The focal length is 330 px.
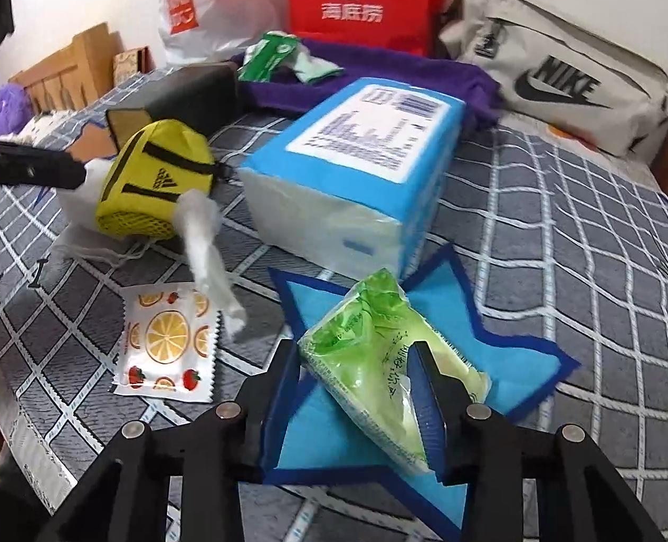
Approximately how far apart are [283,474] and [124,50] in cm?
114.8

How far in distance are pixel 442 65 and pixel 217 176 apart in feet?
1.100

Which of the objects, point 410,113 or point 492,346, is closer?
point 492,346

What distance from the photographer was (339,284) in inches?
6.85

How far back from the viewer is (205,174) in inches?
8.85

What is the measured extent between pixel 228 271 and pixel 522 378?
16.2 cm

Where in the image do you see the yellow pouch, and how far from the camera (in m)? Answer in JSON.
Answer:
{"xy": [152, 176], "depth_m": 0.189}

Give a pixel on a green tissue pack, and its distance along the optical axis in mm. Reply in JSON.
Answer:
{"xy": [373, 366], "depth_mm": 108}

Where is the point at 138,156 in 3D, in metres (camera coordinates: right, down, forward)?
(-0.138, -0.079, 0.188)

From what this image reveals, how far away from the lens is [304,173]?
0.146 metres

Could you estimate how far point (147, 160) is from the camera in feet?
0.631

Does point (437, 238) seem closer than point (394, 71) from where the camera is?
Yes

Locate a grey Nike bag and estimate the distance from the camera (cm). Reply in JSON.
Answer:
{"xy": [558, 76], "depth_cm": 28.6}

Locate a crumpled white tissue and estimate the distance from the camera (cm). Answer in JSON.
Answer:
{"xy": [210, 255], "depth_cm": 14.9}

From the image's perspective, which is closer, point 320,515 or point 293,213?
point 320,515

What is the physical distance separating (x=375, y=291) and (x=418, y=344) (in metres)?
0.032

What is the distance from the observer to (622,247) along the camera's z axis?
0.613 feet

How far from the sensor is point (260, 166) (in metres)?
0.153

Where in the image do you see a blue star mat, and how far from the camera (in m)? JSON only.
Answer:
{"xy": [500, 371], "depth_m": 0.133}

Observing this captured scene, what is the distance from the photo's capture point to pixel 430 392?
0.080m

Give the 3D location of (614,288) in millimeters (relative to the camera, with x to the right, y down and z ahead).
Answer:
(194, 13, 163)

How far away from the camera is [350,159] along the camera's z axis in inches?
5.96

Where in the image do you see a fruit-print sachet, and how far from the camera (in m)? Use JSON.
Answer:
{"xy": [168, 345], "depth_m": 0.146}
